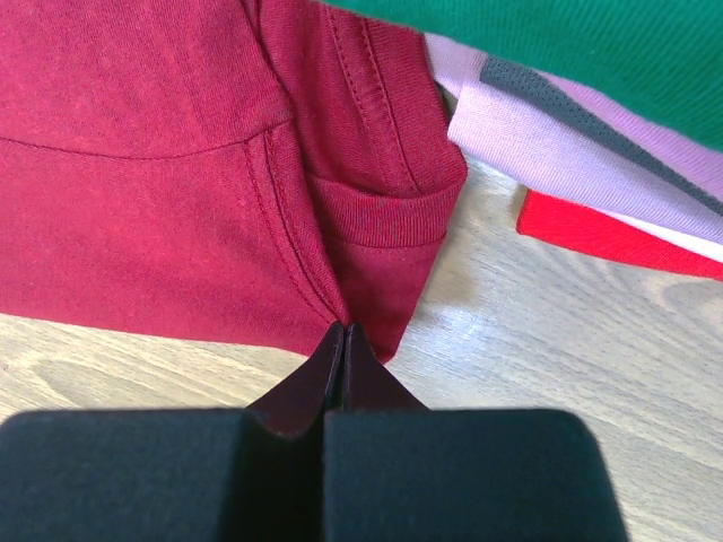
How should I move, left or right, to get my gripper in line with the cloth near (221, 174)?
left
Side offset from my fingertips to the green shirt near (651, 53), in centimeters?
right: 3.9
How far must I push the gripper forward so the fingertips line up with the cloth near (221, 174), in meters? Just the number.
0.042
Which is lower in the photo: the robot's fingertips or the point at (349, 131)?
the robot's fingertips
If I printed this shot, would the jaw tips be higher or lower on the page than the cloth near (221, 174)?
lower
